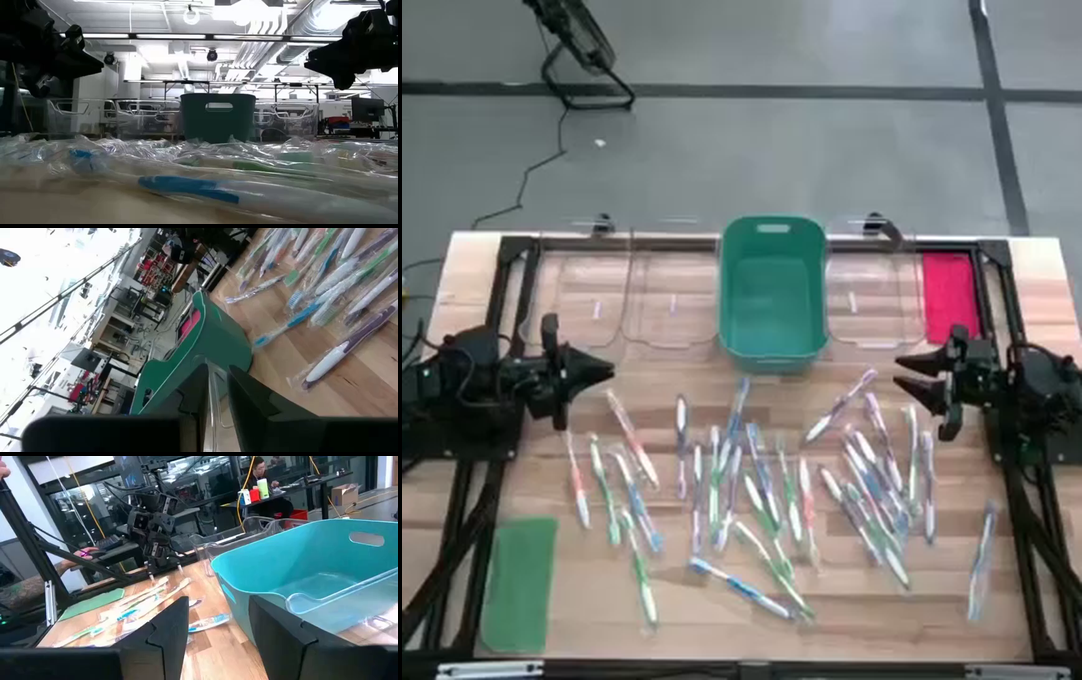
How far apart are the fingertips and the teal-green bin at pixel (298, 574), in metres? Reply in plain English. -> From the end effector fingertips to the teal-green bin at pixel (298, 574) it is 0.380 metres.
